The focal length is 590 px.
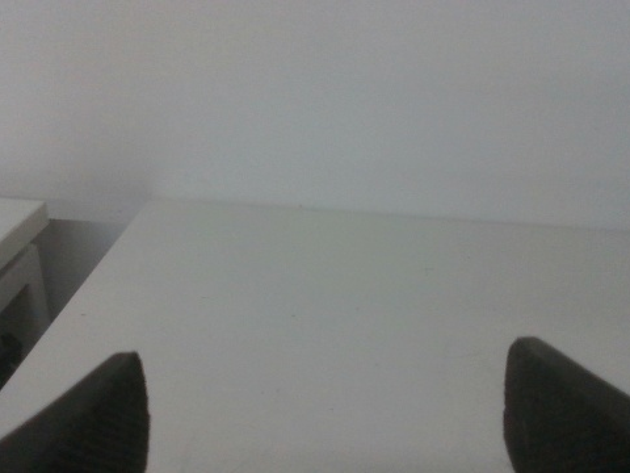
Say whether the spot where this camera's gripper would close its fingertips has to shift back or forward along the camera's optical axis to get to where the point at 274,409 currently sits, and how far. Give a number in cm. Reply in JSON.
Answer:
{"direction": "forward", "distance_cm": 25.8}

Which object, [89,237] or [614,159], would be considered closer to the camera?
[614,159]

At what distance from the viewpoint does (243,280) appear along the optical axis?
20.38 inches

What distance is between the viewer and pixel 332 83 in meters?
0.603

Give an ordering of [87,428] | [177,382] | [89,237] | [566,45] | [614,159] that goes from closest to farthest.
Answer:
[87,428] → [177,382] → [566,45] → [614,159] → [89,237]

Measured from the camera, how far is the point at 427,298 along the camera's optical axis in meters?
0.508

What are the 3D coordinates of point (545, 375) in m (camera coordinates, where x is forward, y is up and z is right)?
(0.100, -0.023, 0.038)

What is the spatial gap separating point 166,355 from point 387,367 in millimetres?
157

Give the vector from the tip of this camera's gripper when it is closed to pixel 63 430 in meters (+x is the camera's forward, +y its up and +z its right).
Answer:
(-0.032, 0.003, -0.040)

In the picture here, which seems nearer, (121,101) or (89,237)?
(121,101)

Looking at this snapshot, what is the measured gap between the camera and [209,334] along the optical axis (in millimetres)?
444

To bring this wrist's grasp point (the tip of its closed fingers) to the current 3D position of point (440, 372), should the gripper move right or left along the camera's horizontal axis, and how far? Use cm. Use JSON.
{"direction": "right", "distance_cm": 8.5}

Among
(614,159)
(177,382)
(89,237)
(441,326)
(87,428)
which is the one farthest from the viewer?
(89,237)

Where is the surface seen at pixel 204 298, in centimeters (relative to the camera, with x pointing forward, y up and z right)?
(48.9, -5.1, -9.1)

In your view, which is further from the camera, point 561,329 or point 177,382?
point 561,329

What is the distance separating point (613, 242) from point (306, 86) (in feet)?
1.180

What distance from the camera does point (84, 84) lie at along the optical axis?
617mm

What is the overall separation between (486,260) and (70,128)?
0.454 meters

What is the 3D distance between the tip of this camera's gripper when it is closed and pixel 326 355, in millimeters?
314

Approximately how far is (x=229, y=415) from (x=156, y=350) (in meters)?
0.086

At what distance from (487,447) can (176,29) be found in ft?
1.538

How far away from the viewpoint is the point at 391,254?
57.9cm

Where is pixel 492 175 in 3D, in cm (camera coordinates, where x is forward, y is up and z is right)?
(63.7, 6.5, 19.0)

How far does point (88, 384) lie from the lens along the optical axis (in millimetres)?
101

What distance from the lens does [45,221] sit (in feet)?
2.079

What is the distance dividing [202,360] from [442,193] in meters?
0.345

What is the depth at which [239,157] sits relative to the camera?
64.3cm
